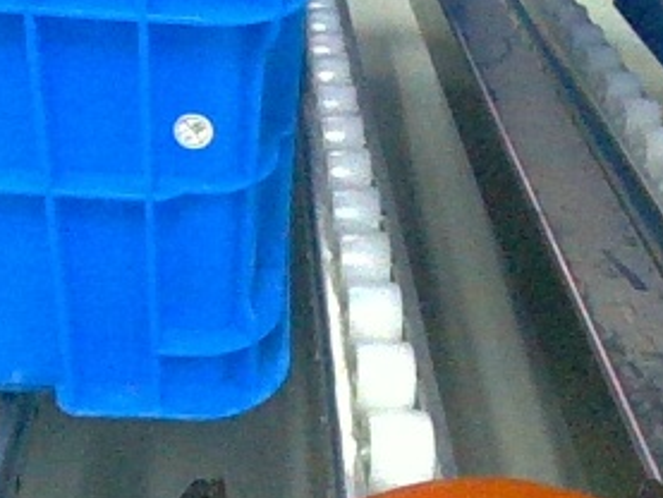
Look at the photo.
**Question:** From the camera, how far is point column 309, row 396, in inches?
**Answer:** 14.0 inches

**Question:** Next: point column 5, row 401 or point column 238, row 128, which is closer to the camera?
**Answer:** point column 238, row 128

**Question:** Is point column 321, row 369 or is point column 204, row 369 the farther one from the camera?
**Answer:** point column 321, row 369

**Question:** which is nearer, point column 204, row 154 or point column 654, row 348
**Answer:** point column 204, row 154

